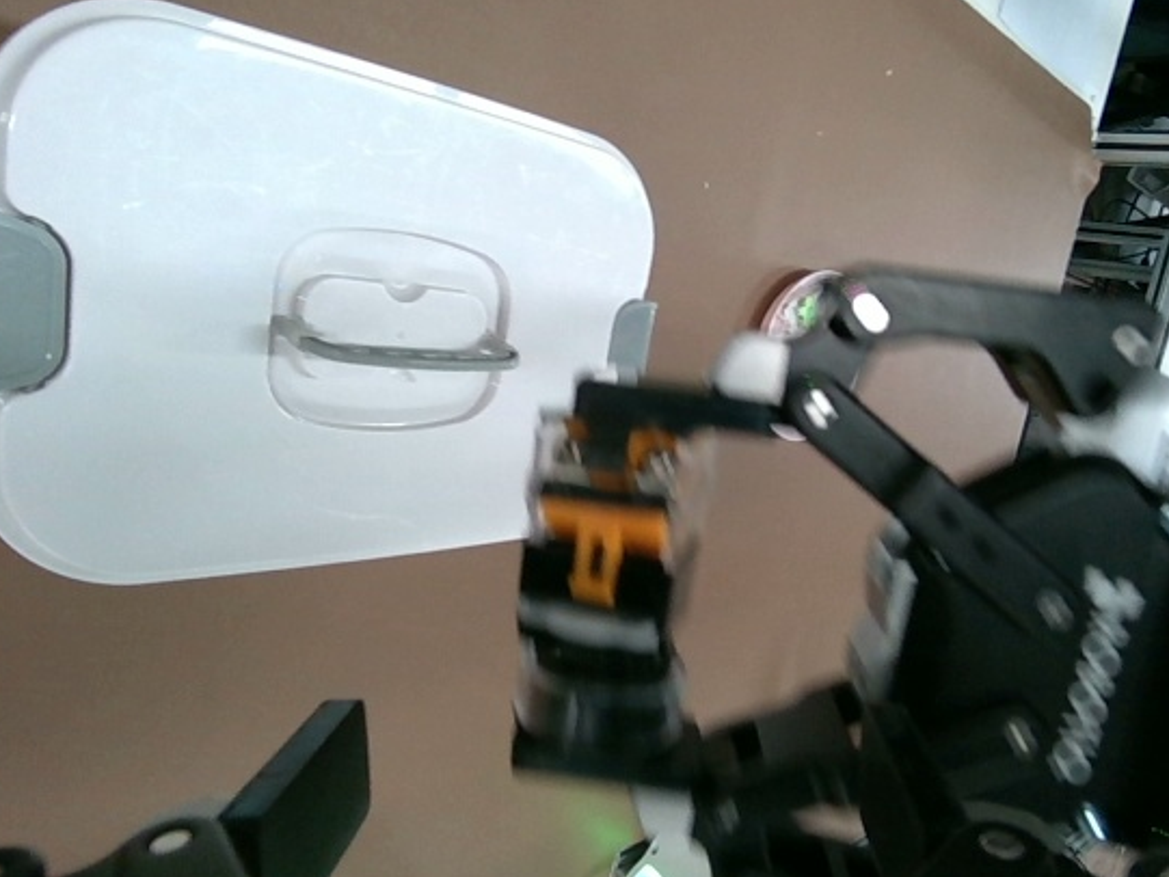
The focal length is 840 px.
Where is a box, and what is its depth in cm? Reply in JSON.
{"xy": [230, 448], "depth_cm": 37.0}
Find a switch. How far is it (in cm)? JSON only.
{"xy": [599, 582], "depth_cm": 16.7}
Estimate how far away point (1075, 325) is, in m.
0.17
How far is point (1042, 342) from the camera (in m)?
0.17
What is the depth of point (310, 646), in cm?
59.3
